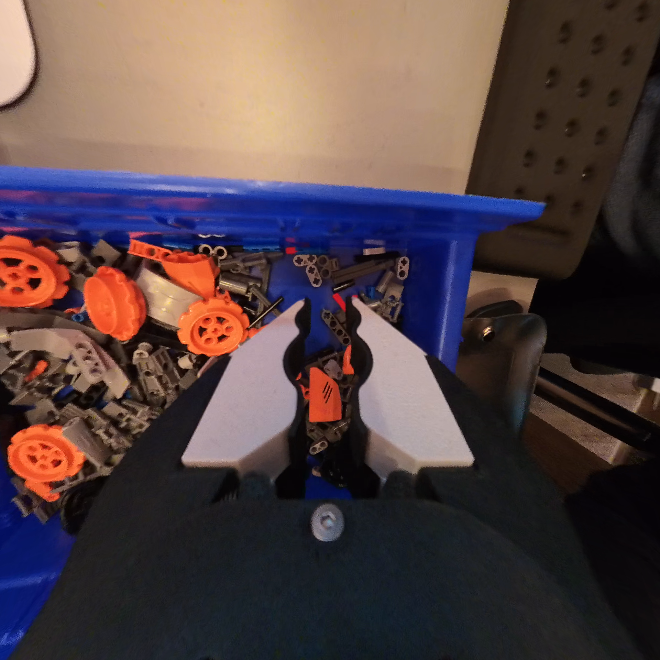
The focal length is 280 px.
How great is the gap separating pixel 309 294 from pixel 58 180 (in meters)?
0.133

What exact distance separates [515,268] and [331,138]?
15.4 cm

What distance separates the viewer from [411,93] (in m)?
0.173

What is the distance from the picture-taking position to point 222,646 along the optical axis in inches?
1.46

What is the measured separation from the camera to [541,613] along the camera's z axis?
0.130ft

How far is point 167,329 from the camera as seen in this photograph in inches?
6.77

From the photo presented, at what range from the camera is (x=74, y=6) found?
13.6cm

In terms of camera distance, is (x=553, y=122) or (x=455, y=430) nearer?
(x=455, y=430)

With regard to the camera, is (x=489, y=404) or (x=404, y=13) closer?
(x=404, y=13)

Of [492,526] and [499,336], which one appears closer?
[492,526]

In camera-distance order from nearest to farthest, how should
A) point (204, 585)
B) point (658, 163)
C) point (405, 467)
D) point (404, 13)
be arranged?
1. point (204, 585)
2. point (405, 467)
3. point (404, 13)
4. point (658, 163)

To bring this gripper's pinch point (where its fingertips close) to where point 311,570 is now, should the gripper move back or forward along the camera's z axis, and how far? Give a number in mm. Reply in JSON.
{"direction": "back", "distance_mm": 108}

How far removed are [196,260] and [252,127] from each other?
0.086 m

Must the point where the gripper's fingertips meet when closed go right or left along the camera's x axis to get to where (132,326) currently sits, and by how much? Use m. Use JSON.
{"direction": "left", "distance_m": 0.103}

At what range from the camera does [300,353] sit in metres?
0.109

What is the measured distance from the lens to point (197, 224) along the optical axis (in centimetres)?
11.7

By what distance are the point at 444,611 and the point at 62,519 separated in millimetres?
236

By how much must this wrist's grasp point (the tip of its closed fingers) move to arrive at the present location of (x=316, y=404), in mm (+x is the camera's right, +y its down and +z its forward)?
(-10, 69, 46)

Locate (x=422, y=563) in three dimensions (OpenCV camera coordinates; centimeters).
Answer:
(1.5, 3.7, 4.4)

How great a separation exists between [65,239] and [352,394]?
0.649 feet

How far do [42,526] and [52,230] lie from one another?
0.195 metres

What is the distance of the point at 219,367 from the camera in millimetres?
89

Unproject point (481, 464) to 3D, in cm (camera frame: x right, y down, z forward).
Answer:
(3.4, 3.0, 6.2)

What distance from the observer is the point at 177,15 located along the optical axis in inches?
5.66

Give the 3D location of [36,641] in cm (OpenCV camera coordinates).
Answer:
(-4.2, 4.5, 4.0)

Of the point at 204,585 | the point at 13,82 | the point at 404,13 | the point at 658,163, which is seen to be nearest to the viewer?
the point at 204,585

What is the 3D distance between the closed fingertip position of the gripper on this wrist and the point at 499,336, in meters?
0.140
